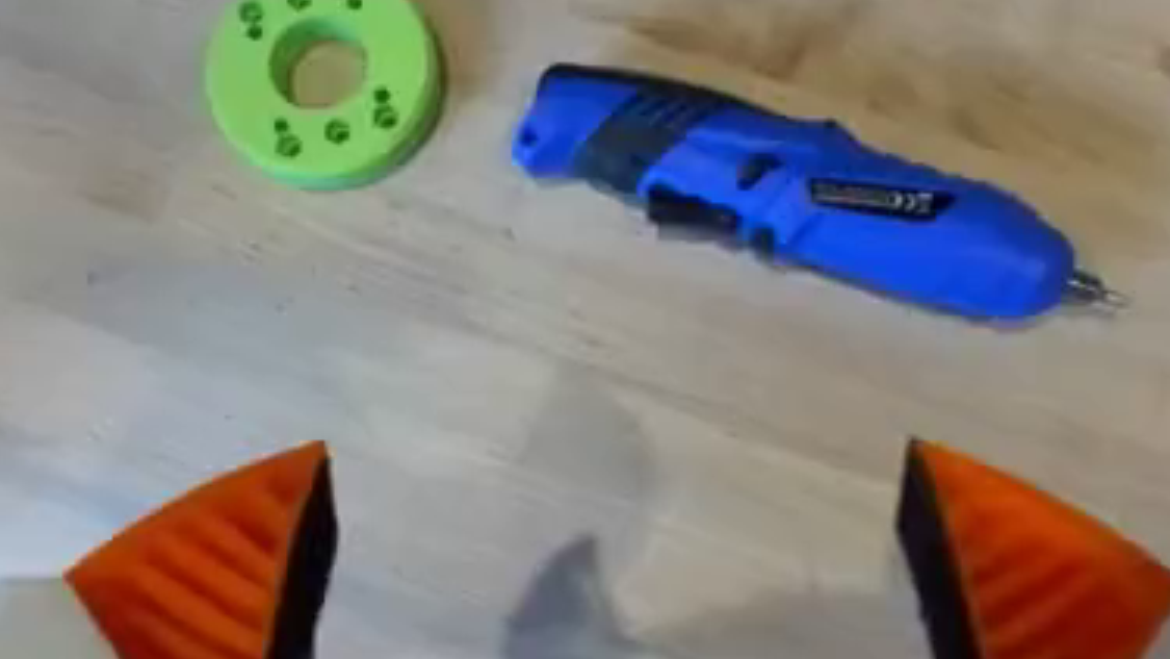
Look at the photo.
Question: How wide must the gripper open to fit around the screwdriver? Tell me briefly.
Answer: roughly 2.1 inches

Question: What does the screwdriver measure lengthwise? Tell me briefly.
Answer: Somewhere around 8.8 inches.

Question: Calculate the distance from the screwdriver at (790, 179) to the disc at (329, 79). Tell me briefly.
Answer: About 7.5 inches.

